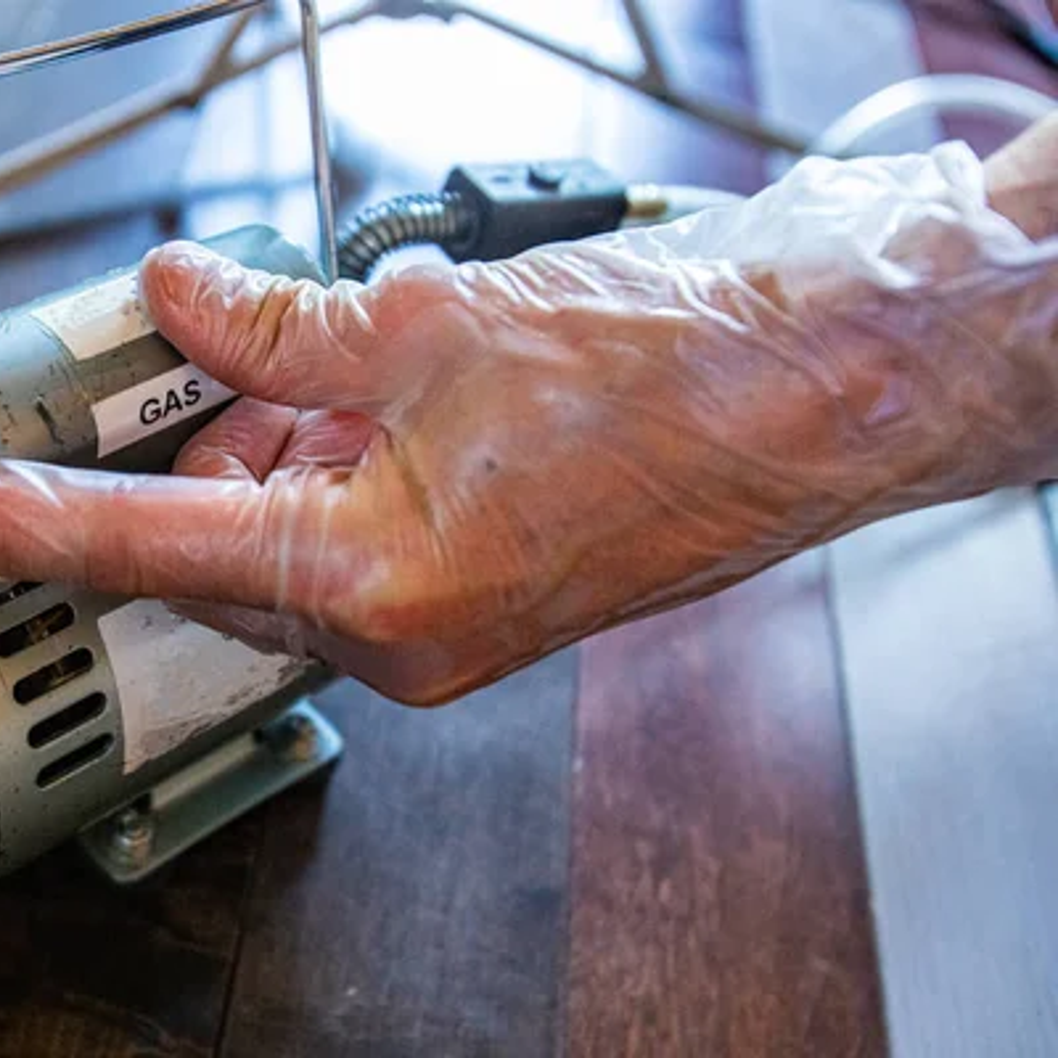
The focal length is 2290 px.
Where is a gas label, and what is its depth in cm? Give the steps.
Pixel: (154, 406)
Opposite edges: (99, 429), (215, 382)
Apparent size = sqrt((215 - 99)^2 + (429 - 382)^2) = 125 px
True size: about 2.8 cm
Depth = focal length * true size / apparent size = 2290 * 2.8 / 125 = 51.3 cm
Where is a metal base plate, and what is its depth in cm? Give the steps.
Pixel: (210, 794)
Opposite edges: (93, 860), (331, 726)
Apparent size = sqrt((331 - 93)^2 + (860 - 726)^2) = 273 px
True size: about 7.3 cm
Depth = focal length * true size / apparent size = 2290 * 7.3 / 273 = 61.2 cm
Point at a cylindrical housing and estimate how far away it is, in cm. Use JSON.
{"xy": [72, 376], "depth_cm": 49.0}
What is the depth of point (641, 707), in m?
0.660
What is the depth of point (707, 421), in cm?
48.5
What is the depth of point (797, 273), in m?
0.497
